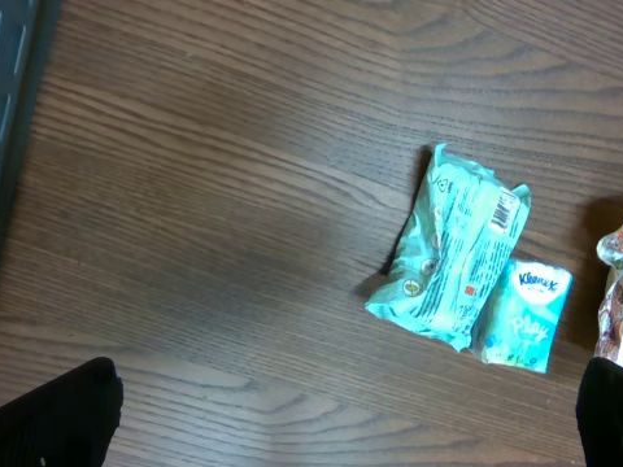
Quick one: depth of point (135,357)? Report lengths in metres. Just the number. 0.302
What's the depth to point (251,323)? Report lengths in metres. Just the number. 0.302
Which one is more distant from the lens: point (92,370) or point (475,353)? point (475,353)
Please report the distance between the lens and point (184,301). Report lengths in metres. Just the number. 0.298
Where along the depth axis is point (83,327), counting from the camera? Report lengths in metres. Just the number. 0.298
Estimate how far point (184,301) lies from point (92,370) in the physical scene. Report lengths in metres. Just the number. 0.216
